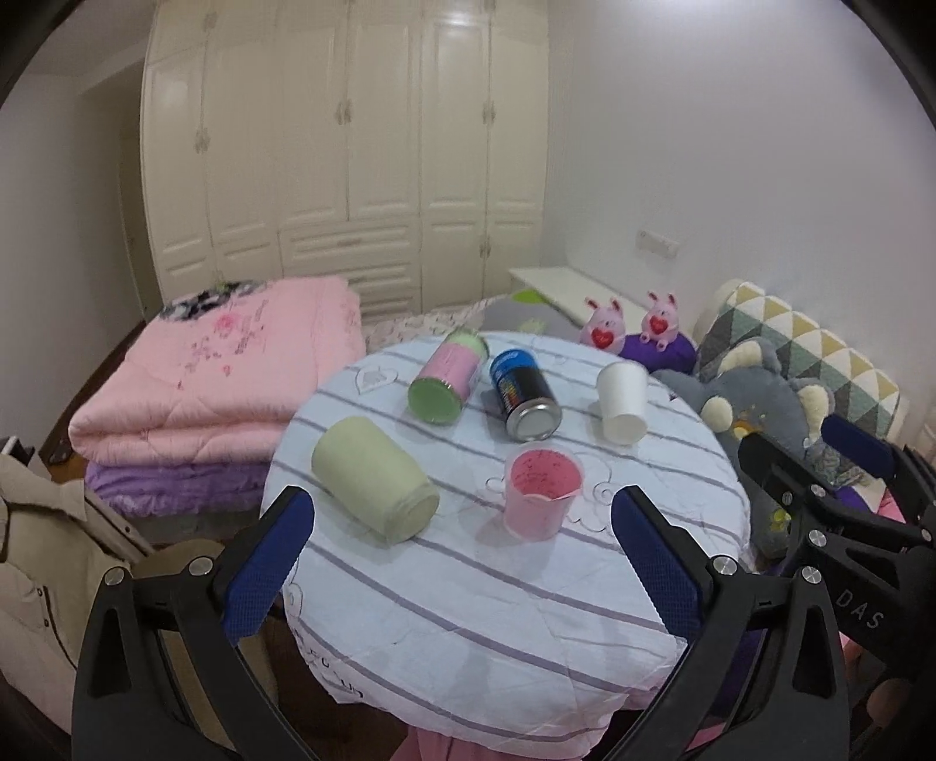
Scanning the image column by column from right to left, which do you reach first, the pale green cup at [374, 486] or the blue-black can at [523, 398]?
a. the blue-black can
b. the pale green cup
a
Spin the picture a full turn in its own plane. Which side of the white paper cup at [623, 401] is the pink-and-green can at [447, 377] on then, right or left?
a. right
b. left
b
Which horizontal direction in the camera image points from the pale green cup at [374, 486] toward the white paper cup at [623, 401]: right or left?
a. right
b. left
a
